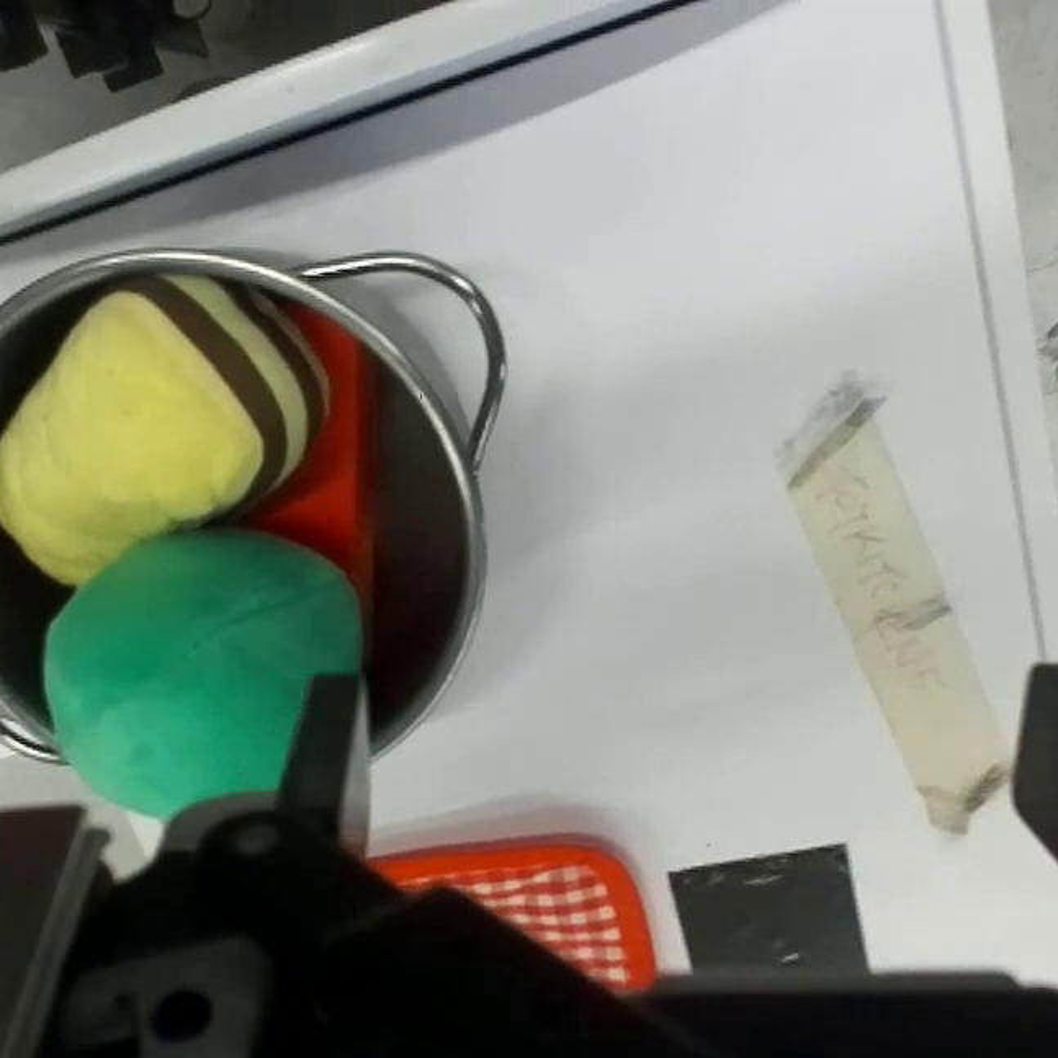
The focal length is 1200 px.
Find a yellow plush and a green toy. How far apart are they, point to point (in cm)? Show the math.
Yellow plush: at (118, 443), depth: about 23.4 cm
Green toy: at (182, 654), depth: about 22.9 cm
Difference in the image plane: about 4.3 cm
Depth difference = 23.4 - 22.9 = 0.5 cm
Distance = sqrt(difference in the image plane^2 + depth difference^2) = sqrt(4.3^2 + 0.5^2) = 4.3 cm
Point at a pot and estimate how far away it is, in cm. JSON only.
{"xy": [430, 564], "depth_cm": 27.3}
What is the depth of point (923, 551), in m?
0.29
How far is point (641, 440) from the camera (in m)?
0.29
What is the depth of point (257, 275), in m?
0.23
